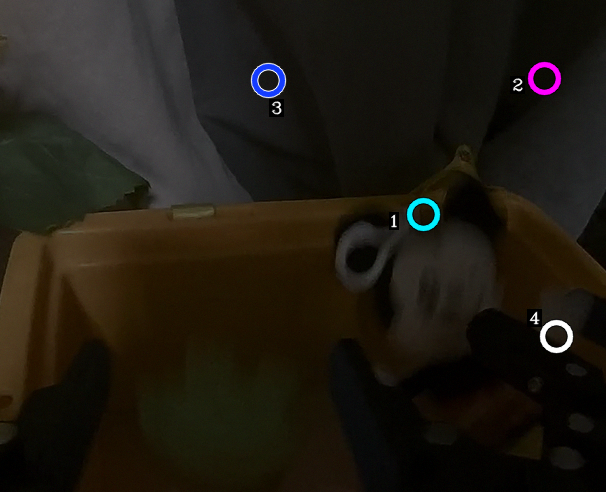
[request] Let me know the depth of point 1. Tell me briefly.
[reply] The camera is 230 mm from point 1.
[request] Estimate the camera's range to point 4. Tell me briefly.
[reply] Point 4 sits about 171 mm away.
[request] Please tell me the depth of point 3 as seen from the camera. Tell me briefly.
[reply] That's 262 mm.
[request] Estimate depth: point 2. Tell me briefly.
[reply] Point 2 sits about 244 mm away.
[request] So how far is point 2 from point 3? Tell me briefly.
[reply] I get 177 mm.
